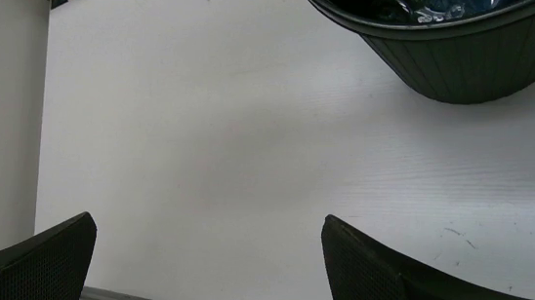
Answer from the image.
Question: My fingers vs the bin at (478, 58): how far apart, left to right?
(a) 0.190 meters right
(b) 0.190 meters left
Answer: a

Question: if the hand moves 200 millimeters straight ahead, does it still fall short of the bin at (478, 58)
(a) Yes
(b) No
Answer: b

